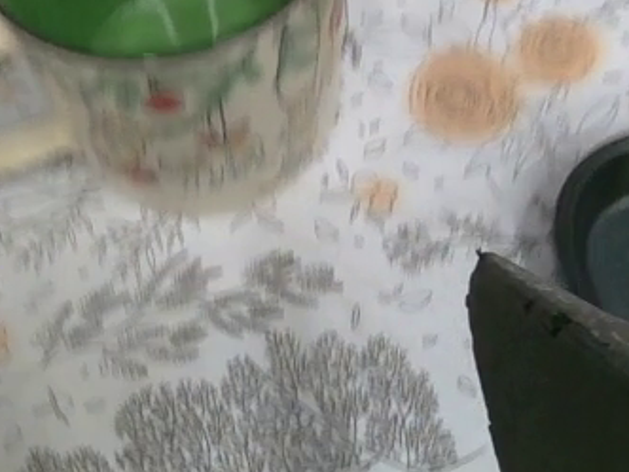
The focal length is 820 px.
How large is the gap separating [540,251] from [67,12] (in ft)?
0.596

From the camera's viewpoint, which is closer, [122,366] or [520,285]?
[520,285]

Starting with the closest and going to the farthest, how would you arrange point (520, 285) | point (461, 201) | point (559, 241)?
point (520, 285), point (559, 241), point (461, 201)

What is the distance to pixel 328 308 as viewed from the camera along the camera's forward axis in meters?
0.282

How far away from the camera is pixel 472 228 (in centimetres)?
29.2

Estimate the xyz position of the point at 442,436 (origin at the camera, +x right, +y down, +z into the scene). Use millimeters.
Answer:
(40, 63, 269)

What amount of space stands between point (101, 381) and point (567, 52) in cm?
20.9

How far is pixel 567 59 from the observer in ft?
1.027

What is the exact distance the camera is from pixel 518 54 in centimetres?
31.4

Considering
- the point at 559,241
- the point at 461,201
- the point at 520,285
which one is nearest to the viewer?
the point at 520,285

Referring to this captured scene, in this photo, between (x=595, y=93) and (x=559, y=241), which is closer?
(x=559, y=241)

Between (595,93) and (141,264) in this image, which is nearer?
(141,264)

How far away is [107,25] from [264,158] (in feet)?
0.306

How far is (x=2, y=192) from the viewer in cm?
29.6

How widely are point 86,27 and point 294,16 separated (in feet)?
0.388

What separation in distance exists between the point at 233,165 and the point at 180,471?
3.92 inches

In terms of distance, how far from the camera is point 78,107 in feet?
0.702

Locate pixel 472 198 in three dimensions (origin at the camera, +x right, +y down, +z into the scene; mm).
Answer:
(55, -14, 295)

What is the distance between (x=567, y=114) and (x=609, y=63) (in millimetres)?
28

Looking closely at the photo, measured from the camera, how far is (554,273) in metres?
0.286

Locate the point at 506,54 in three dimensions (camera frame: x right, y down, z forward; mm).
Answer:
(73, -70, 314)

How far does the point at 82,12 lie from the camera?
0.278 metres

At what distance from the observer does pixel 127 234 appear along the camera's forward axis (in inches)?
11.43
